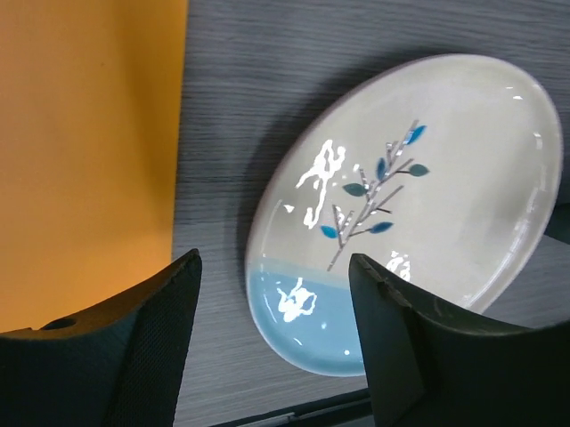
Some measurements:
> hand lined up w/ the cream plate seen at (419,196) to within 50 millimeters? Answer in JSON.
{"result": false}
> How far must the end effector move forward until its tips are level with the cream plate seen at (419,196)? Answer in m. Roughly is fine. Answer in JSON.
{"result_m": 0.05}
